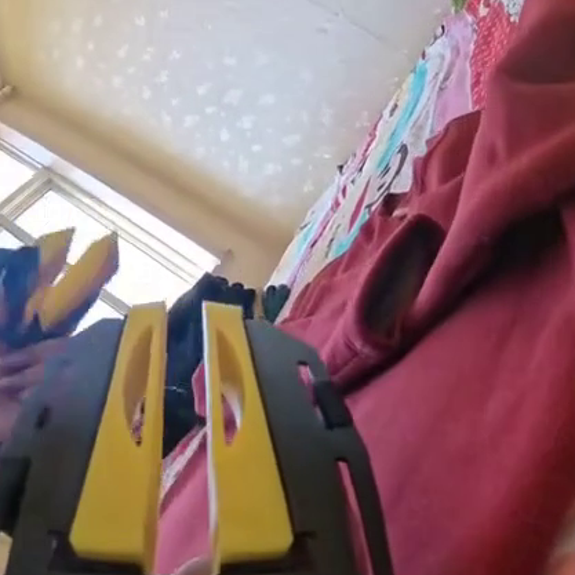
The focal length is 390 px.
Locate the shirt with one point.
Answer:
(508, 337)

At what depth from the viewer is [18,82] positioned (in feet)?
7.429

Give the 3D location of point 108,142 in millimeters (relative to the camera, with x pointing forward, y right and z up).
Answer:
(2432, -1206, 1056)

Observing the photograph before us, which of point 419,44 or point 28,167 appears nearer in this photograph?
point 419,44

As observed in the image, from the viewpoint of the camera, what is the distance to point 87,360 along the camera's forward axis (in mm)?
85

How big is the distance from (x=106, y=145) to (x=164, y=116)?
25.07 inches

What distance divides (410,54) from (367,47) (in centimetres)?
17.4

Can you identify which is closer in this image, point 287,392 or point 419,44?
point 287,392

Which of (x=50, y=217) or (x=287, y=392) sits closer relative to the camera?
(x=287, y=392)

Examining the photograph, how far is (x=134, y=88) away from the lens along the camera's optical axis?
2027 mm

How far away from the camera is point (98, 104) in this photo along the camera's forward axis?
2.197 metres

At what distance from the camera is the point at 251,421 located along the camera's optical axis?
3.15 inches

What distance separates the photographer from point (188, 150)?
2.244 metres

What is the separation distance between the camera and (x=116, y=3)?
1621 millimetres

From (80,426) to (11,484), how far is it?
0.75 inches

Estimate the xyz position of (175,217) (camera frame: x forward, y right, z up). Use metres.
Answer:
(2.380, -0.695, 0.458)

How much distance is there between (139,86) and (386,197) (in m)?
2.041

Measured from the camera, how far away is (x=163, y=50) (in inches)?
70.03
